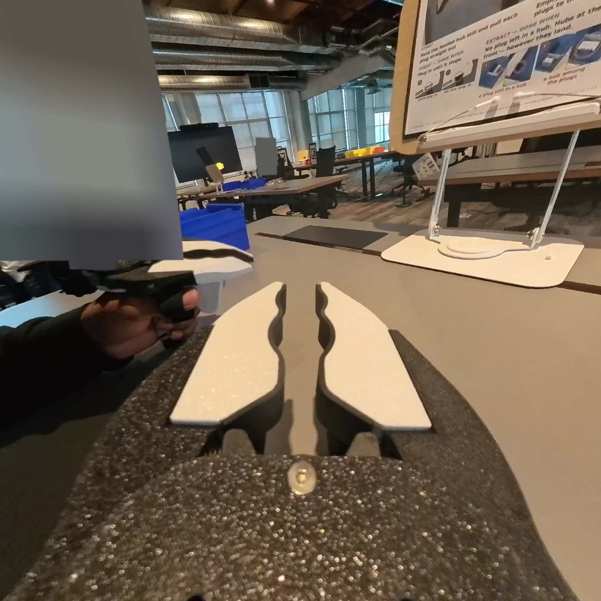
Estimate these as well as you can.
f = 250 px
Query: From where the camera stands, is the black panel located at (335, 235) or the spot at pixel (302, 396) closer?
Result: the spot at pixel (302, 396)
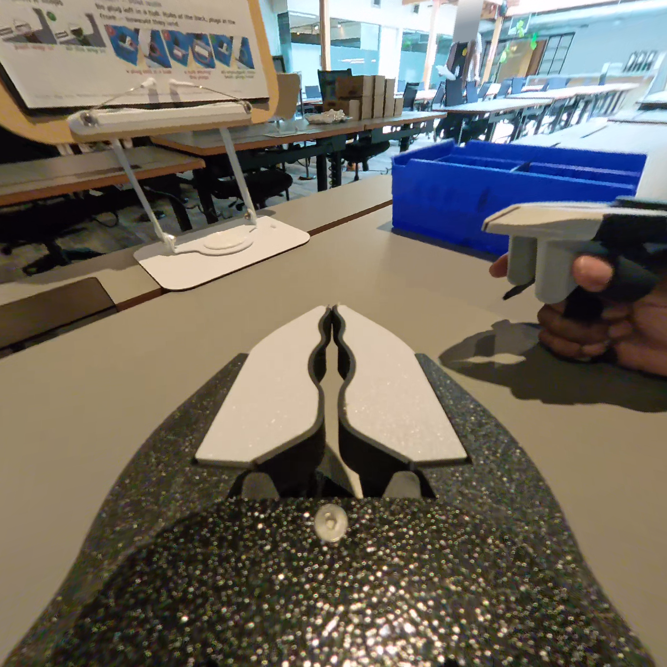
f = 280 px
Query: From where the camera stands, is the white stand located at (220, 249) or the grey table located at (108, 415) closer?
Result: the grey table
